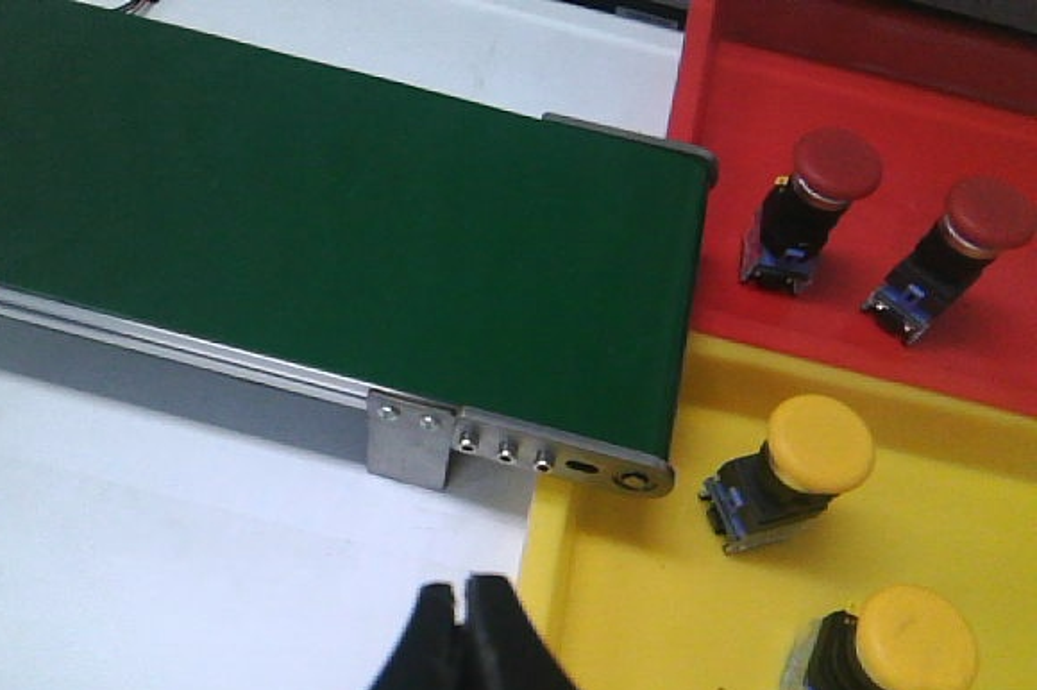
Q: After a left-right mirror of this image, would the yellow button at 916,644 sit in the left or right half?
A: left
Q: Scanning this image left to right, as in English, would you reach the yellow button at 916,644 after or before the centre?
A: after
